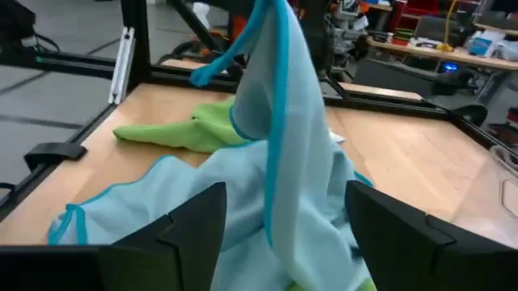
### So if I just push forward from here, do I pass within 2 cm of the light blue towel @ (x=285, y=173)?
yes

